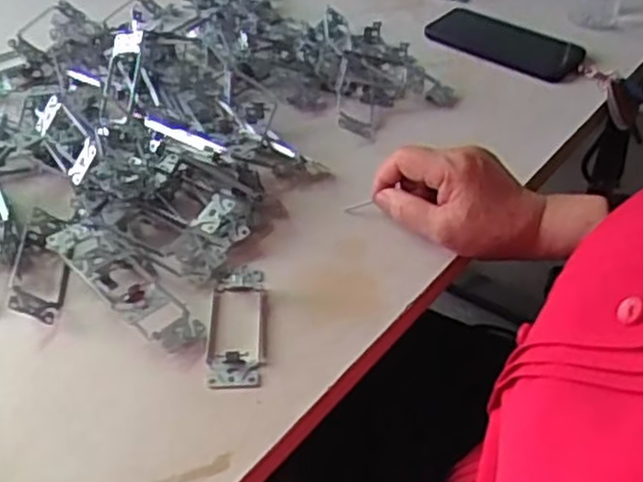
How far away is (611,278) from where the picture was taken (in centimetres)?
32.0

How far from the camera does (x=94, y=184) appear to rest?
568 mm

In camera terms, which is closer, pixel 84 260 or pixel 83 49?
pixel 84 260

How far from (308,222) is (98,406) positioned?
21.6 centimetres

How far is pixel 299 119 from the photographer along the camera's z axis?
2.256ft

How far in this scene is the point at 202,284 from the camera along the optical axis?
53.9cm

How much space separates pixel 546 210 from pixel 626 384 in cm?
27.5

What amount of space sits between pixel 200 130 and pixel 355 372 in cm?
25.5

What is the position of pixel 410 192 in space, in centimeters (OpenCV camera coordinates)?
(7.0, -3.8, 57.6)

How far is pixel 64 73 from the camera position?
2.362 feet

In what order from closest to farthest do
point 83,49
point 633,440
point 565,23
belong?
point 633,440 < point 83,49 < point 565,23

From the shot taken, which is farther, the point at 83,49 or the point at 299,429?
the point at 83,49

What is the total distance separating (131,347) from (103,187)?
14.1cm

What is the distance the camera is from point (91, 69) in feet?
2.418

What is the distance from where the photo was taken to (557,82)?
0.734 metres

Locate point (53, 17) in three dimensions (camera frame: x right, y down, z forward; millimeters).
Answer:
(-293, -245, 802)

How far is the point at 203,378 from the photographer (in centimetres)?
47.9

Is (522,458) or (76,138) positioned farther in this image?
(76,138)

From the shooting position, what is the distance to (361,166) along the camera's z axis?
64.4 centimetres

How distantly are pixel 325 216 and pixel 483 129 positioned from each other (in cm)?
19.1

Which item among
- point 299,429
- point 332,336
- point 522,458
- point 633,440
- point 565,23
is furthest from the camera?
point 565,23

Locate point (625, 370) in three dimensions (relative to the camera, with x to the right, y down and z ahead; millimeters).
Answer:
(118, 50, 288)

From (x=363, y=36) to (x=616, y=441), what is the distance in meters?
0.608
